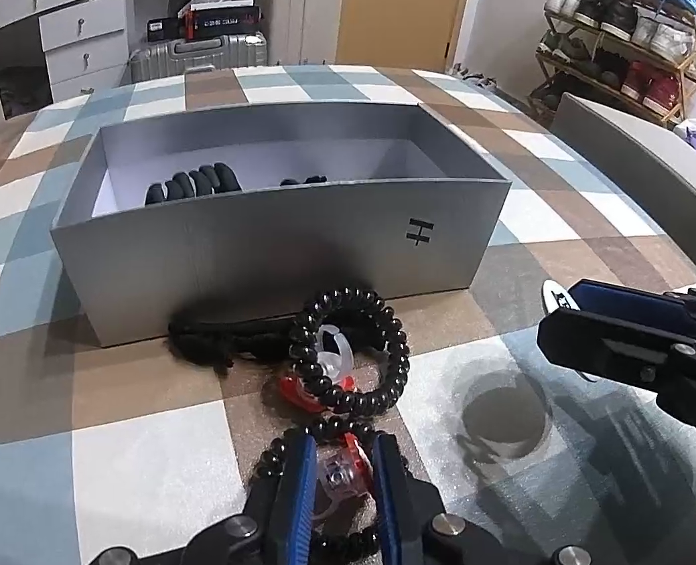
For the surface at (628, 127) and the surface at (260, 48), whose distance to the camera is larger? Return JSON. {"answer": "surface at (260, 48)"}
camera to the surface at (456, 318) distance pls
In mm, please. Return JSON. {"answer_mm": 191}
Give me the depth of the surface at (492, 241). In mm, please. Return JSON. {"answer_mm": 243}
